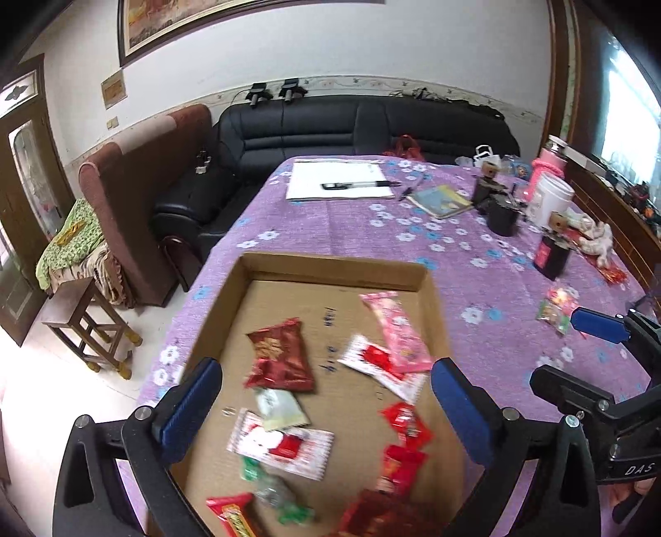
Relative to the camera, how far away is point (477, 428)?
63 mm

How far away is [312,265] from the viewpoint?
0.27 metres

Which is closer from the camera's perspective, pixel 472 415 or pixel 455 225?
pixel 472 415

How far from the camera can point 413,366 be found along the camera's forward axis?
0.20m

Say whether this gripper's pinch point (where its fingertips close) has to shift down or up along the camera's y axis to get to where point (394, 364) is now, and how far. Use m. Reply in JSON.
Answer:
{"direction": "down", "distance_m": 0.030}

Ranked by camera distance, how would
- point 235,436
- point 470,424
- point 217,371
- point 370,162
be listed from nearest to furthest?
point 470,424
point 217,371
point 235,436
point 370,162

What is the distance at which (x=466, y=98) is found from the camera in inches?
43.27

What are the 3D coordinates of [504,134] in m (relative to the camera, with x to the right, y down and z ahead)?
(1.073, -0.908, 1.049)

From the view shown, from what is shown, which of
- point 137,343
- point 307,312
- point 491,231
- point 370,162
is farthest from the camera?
point 137,343

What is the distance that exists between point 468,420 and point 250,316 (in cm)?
22.6

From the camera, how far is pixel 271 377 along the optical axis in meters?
0.19

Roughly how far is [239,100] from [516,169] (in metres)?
1.64

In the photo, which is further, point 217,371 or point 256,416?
point 256,416

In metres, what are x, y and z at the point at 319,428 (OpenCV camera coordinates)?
(-0.006, 0.112, 0.176)

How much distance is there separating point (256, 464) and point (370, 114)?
4.775 feet

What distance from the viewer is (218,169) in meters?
1.25

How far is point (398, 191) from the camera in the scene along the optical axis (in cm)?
44.1

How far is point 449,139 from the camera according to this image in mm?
1143

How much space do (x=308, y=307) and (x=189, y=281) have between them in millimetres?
1270

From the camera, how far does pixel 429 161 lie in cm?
113.5

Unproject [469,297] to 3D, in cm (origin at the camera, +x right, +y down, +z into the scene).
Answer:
(16.6, 1.5, 26.3)

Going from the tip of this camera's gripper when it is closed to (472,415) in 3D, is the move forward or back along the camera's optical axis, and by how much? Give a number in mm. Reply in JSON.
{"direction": "back", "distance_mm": 63}

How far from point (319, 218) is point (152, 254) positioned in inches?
44.61

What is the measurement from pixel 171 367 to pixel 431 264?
31.7 cm

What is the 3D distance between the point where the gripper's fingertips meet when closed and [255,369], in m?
0.09

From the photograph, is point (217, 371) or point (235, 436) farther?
point (235, 436)

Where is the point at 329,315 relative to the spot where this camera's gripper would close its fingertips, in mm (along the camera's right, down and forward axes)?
(3, -4, 123)
